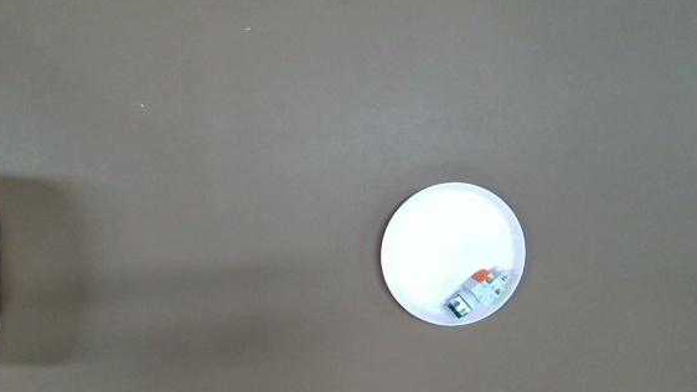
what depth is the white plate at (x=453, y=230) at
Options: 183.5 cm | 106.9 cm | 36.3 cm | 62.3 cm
62.3 cm
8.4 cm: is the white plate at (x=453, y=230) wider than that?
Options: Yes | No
Yes
